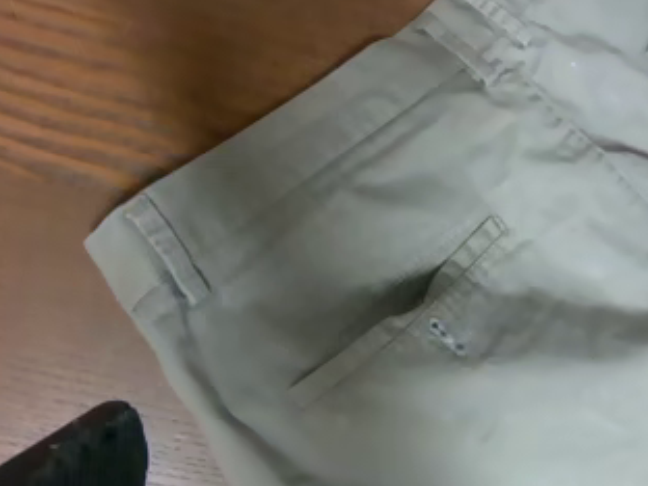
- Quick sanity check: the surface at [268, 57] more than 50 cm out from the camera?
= no
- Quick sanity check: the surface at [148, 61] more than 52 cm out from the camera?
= no
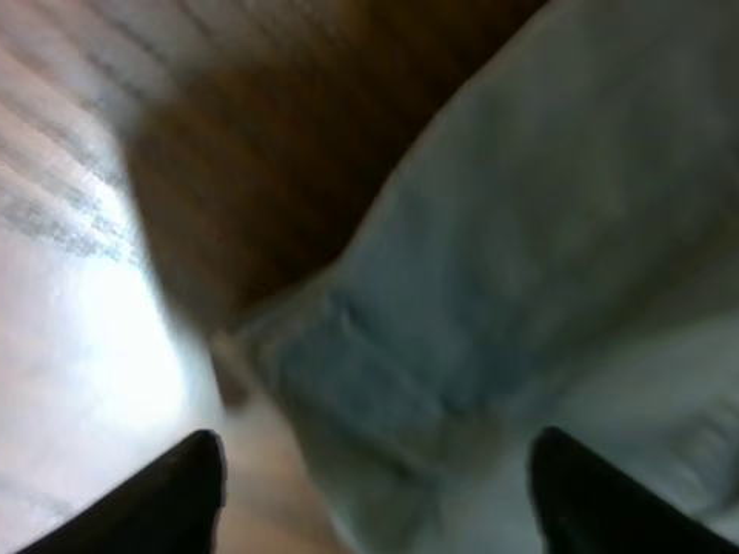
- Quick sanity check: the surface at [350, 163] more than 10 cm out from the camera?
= no
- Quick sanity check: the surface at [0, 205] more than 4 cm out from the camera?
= yes
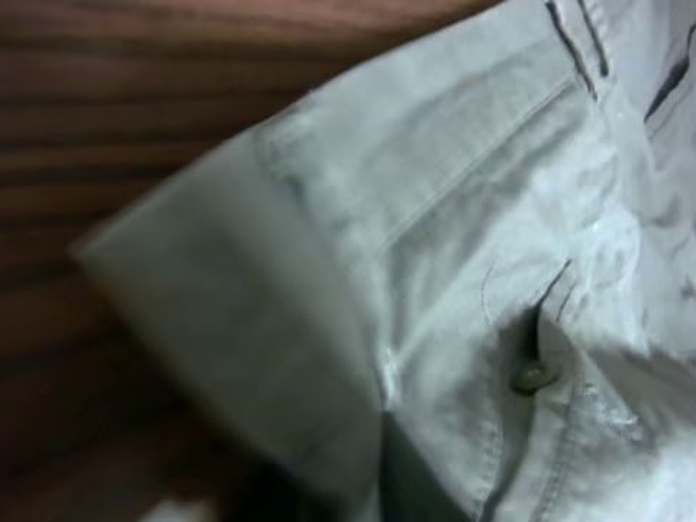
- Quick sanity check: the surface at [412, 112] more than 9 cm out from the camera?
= yes
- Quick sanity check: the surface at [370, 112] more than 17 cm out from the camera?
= no
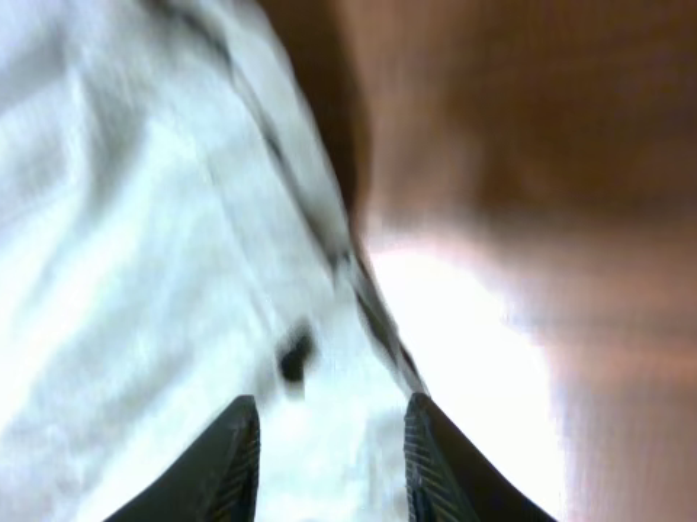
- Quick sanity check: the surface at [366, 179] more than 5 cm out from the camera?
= yes
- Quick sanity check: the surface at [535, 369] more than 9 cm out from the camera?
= yes
